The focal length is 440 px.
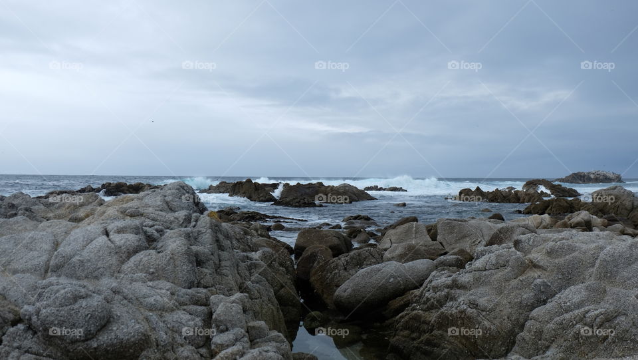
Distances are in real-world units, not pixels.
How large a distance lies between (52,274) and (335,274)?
24.5 feet

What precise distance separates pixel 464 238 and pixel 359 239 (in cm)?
713

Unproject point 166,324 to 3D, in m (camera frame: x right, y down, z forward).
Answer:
(-2.21, 2.09, 6.36)

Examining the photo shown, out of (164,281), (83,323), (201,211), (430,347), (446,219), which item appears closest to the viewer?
(83,323)

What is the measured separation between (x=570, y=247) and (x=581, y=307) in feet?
5.74

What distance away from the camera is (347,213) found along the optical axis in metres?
40.4

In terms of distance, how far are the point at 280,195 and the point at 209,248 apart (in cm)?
5016

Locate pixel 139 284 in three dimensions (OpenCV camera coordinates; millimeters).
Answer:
(-2859, 1666, 6992)

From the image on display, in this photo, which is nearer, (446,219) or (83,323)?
(83,323)

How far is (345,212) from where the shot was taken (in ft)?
135

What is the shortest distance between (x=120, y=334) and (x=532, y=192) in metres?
58.5

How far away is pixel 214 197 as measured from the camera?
56500 millimetres

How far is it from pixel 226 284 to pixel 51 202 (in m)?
6.75

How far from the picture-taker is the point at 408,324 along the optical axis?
9.59 m

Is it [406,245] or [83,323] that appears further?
[406,245]

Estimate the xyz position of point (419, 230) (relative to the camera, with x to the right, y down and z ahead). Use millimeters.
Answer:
(3772, 1905, 16516)

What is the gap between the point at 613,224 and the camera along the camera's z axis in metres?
22.2

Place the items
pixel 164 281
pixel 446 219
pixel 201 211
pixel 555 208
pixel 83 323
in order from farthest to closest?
pixel 555 208, pixel 446 219, pixel 201 211, pixel 164 281, pixel 83 323

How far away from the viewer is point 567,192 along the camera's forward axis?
68.1 m

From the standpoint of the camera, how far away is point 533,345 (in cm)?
728

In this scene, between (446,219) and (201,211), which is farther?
(446,219)

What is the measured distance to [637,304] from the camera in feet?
22.5

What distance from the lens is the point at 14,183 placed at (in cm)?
7919
